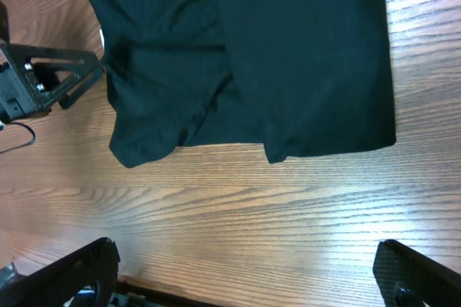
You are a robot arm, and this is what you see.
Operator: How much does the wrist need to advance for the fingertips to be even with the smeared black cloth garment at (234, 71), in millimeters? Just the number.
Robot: 205
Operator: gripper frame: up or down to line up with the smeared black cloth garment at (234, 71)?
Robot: up
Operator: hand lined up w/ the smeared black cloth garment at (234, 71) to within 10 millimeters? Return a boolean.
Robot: false
